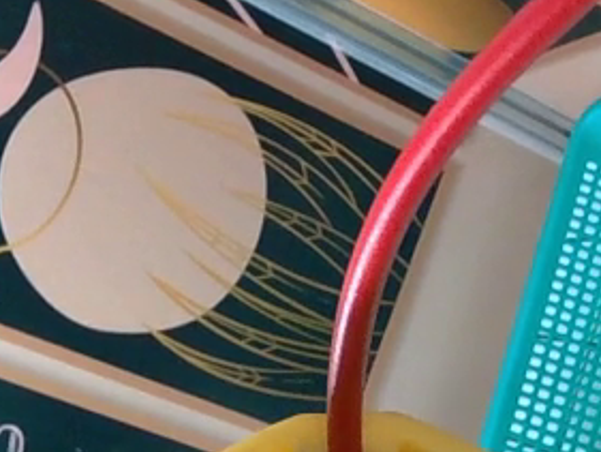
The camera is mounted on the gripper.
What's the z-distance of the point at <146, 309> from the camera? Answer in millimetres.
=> 811 mm
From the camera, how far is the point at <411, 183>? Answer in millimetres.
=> 71 mm
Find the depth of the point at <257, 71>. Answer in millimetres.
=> 846 mm
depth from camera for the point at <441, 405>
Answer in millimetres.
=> 895 mm
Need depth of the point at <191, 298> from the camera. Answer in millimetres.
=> 825 mm
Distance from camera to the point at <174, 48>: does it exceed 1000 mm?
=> nope
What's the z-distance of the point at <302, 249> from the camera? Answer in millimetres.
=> 861 mm
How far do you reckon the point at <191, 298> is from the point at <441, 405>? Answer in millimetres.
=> 286 mm
